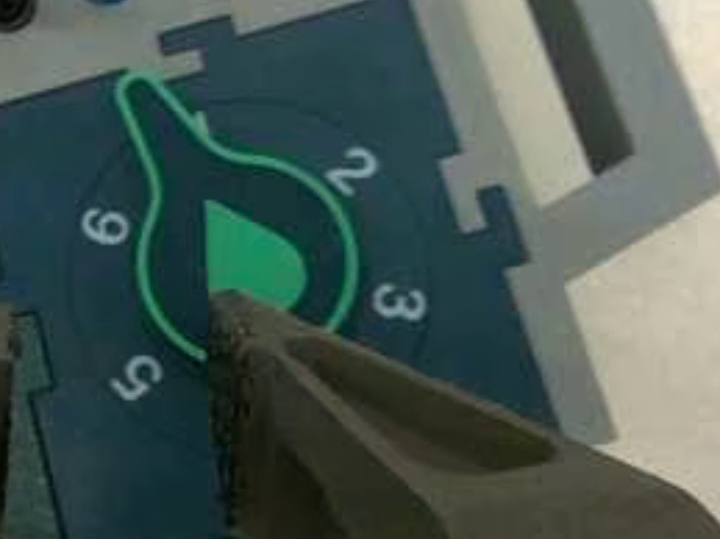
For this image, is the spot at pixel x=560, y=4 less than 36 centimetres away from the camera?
Yes.
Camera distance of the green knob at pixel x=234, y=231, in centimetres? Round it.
It's 23 centimetres away.
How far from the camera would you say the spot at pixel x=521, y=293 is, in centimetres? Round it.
Approximately 25 centimetres.
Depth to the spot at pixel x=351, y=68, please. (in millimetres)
Its depth is about 255 millimetres.
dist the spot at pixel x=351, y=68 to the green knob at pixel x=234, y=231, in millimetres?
It comes to 50 millimetres.
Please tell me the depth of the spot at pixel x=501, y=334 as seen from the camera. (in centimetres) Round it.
Close to 25 centimetres.
